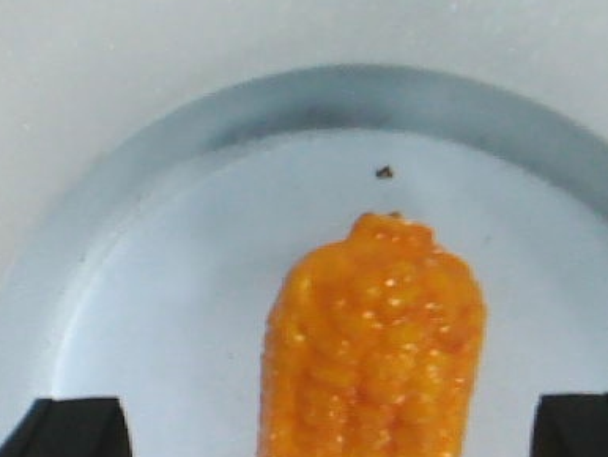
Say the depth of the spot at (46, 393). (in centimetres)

19.8

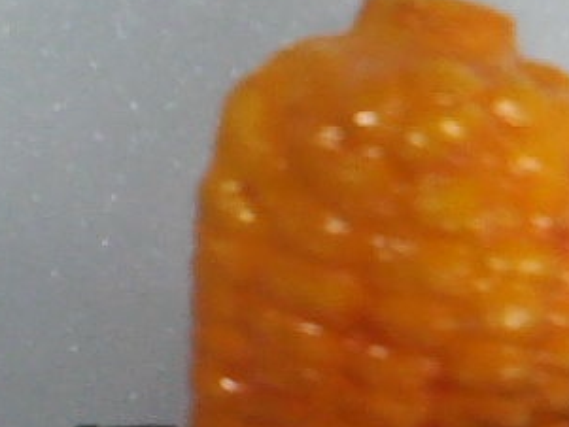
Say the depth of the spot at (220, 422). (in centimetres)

9.1

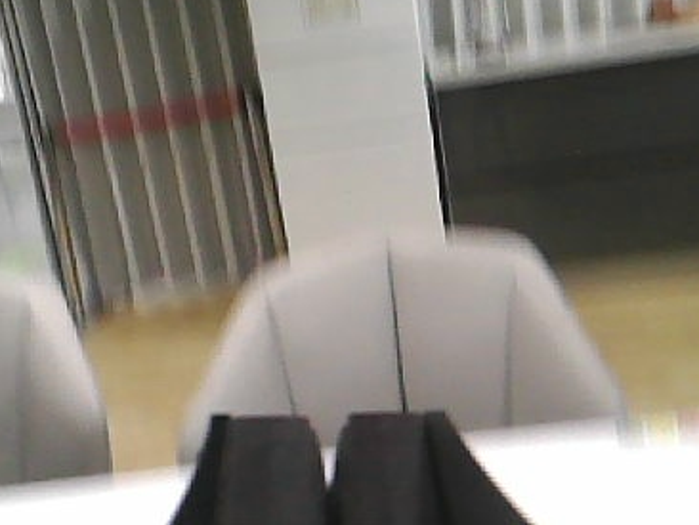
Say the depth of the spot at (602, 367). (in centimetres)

97.6

